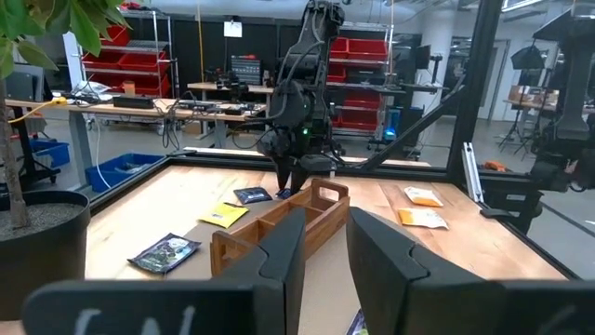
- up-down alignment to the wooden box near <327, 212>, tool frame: Down by 6 inches.
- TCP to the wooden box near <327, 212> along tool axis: 12 inches.
